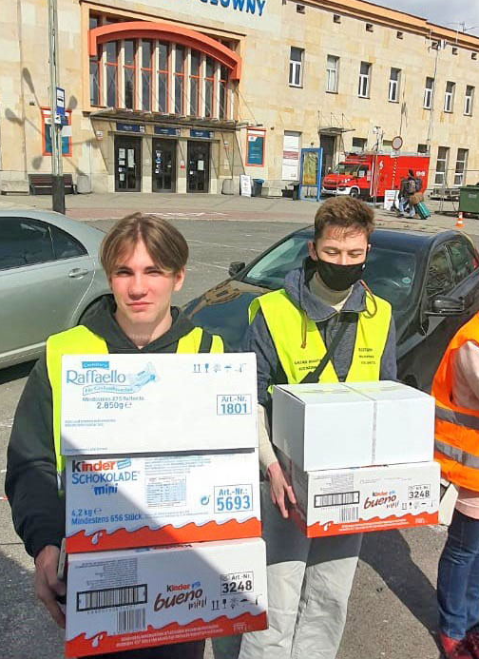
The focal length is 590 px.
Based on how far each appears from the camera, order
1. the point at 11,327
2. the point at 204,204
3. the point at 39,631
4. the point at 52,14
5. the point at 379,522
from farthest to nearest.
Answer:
1. the point at 204,204
2. the point at 52,14
3. the point at 11,327
4. the point at 39,631
5. the point at 379,522

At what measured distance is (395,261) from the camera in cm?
501

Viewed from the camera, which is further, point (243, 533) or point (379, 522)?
point (379, 522)

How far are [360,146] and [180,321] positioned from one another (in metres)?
37.5

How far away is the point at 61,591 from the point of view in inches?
56.8

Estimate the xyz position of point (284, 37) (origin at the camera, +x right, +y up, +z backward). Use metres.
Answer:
(2.46, 15.93, -31.83)

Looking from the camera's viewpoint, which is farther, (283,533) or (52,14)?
(52,14)

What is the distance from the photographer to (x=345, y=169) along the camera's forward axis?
32224 mm

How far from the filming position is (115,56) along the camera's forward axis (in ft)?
87.8

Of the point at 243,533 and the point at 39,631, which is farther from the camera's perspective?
the point at 39,631

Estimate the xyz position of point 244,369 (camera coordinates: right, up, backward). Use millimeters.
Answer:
(14, -106, -1569)

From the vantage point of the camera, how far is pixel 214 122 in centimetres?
2987

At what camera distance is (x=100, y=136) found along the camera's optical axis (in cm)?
2658

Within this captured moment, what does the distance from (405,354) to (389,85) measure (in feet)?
122

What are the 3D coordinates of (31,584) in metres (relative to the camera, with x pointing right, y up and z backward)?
(-1.04, -1.27, -2.95)

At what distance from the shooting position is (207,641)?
2.74 m

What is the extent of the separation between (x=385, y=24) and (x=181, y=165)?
1675cm

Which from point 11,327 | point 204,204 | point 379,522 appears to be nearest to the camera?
point 379,522

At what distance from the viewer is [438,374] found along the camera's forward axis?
252 cm

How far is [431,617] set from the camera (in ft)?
9.39

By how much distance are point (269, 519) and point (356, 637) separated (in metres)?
1.08

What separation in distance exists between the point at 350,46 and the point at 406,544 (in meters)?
36.3

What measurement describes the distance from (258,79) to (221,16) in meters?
3.55
